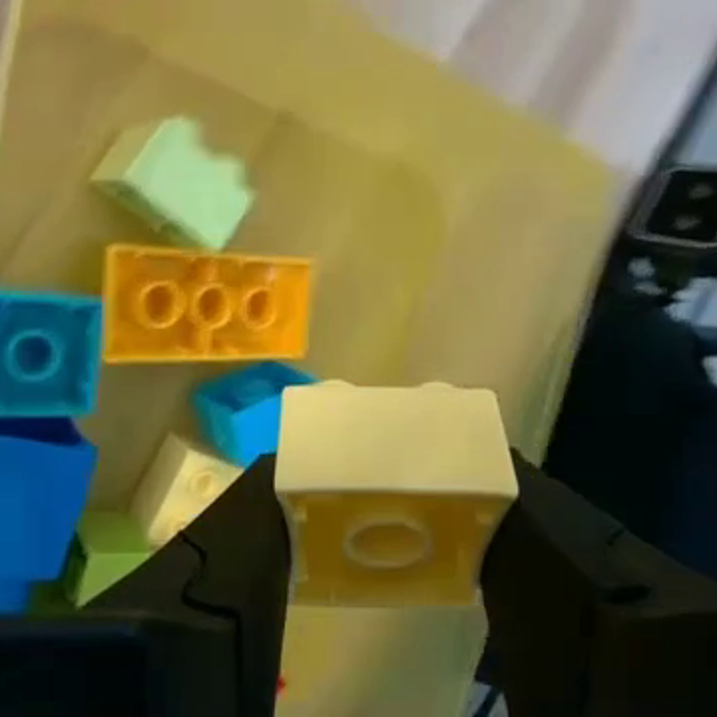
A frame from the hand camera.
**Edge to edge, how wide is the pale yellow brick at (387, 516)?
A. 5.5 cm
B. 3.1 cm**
B.

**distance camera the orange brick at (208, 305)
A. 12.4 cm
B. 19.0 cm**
B.

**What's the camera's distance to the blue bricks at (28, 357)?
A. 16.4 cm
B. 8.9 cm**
A.

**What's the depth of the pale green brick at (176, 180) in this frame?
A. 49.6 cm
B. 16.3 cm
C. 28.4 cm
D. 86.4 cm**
B.

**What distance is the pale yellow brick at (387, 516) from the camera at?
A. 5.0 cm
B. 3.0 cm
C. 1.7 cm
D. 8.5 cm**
D.

